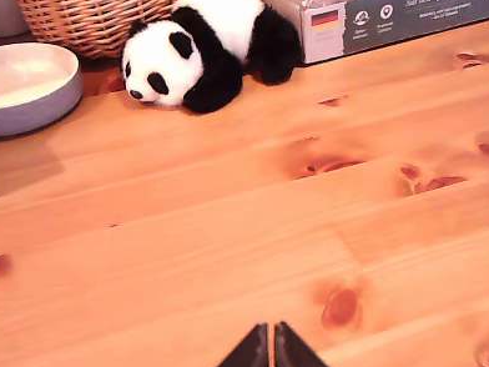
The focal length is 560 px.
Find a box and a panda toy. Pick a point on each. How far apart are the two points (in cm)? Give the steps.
Box: at (391, 16), depth ≈ 49.7 cm
Panda toy: at (186, 60), depth ≈ 43.8 cm
Difference across the image ≈ 18.1 cm
Depth difference = 49.7 - 43.8 = 5.9 cm
Straight-line distance = sqrt(difference across the image^2 + depth difference^2) = sqrt(18.1^2 + 5.9^2) = 19.0 cm
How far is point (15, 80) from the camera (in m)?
0.483
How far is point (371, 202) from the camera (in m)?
0.343
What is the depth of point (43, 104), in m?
0.421
